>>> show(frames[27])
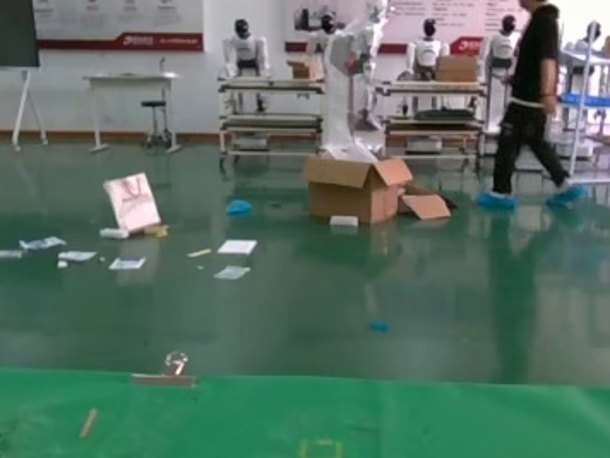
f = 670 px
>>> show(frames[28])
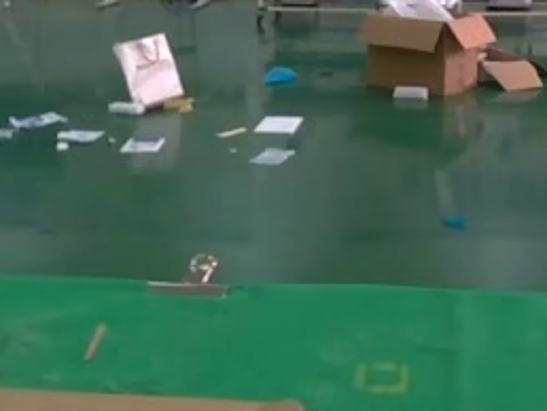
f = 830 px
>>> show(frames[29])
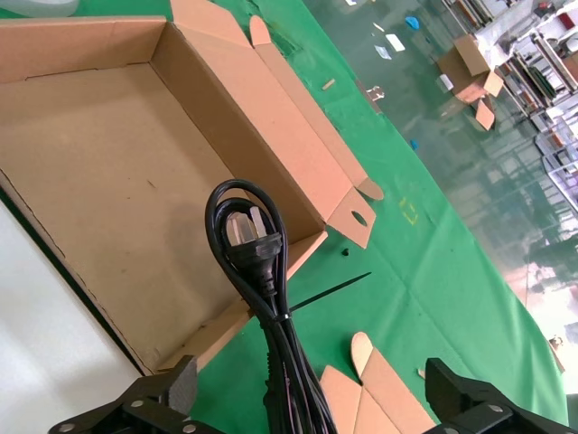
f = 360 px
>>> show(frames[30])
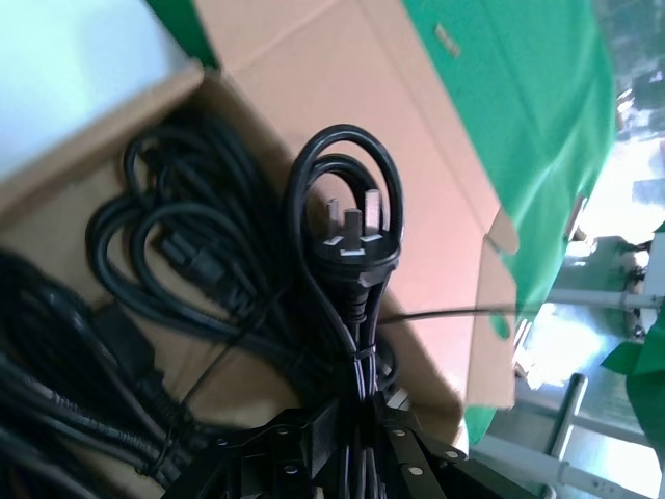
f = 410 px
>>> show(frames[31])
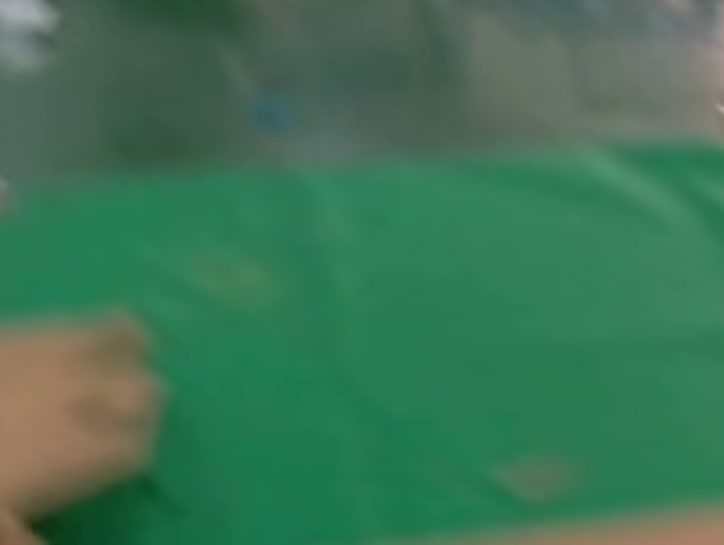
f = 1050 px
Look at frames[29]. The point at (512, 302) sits 2.1 ft from the camera.
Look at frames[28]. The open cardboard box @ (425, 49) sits 14.6 ft from the camera.
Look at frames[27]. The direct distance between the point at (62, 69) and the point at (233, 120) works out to 6.5 ft.
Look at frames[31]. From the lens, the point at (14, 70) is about 11.6 ft away.
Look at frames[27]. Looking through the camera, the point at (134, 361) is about 9.4 ft away.
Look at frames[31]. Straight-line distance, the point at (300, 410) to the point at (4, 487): 0.5 ft.
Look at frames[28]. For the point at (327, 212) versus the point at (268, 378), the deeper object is the point at (327, 212).
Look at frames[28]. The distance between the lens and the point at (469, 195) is 11.4 ft.
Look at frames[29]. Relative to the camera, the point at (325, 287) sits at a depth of 1.2 ft.
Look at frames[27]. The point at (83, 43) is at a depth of 24.5 ft.
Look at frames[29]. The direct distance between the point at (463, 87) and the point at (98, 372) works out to 14.7 ft.
